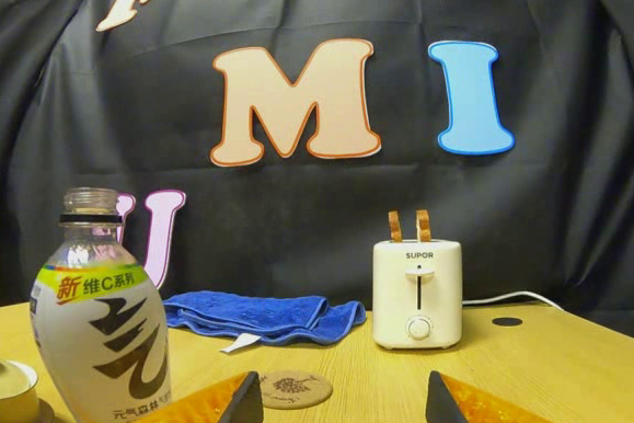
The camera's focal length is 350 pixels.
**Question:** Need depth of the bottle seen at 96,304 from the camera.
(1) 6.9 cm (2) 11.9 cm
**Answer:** 2

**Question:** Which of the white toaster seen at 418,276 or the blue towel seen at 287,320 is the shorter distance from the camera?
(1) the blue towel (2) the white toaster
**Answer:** 2

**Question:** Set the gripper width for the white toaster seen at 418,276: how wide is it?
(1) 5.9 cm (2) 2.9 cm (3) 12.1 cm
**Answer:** 3

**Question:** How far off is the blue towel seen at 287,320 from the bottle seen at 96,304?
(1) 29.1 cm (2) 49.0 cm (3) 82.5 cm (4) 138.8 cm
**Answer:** 2

